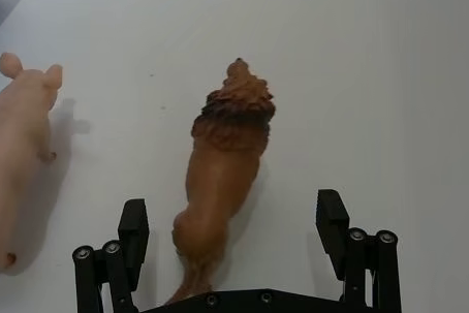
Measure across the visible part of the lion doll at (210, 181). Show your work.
Physical span ≈ 2.8 cm
Endpoints: (186, 173), (248, 194)
Span in pixels = √((248 - 186)² + (194 - 173)²) = 65 px
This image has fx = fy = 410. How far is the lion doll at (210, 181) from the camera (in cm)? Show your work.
Depth = focal length × physical span / span in pixels = 410 × 2.8 / 65 = 17.7 cm
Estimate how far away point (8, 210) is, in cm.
15.8
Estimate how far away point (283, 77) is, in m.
0.270
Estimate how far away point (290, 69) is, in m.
0.275
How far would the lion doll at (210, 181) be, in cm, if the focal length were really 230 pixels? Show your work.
Depth = focal length × physical span / span in pixels = 230 × 2.8 / 65 = 9.9 cm
